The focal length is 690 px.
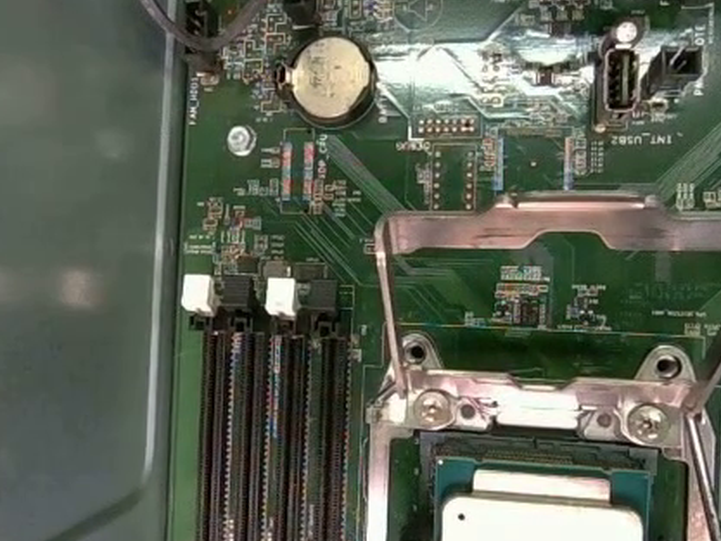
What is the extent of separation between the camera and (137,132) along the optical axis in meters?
0.160

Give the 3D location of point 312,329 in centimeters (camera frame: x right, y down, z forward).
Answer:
(-1.2, 1.4, 16.3)

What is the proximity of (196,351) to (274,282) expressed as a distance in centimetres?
3.5

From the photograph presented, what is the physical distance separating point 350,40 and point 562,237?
0.069 meters

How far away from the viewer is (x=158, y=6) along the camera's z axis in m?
0.155

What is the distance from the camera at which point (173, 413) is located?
17.3 cm

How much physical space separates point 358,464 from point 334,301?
0.136 feet

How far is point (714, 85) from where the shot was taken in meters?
0.158

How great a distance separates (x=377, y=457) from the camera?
163 millimetres

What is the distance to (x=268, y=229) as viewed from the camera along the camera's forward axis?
173 mm

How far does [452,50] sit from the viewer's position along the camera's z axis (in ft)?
0.550

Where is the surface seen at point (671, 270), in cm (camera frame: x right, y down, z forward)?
(6.9, 0.0, 15.7)

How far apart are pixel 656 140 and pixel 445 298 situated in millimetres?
59

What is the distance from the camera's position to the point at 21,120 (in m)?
0.119

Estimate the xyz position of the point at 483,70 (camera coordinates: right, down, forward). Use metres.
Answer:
(0.029, -0.048, 0.166)

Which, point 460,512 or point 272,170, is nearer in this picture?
point 460,512

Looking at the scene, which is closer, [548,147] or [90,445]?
[90,445]

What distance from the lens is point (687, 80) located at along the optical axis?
0.153 m

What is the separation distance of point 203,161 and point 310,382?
0.064 meters

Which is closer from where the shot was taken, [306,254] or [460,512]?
[460,512]

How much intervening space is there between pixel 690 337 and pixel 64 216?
5.34 inches
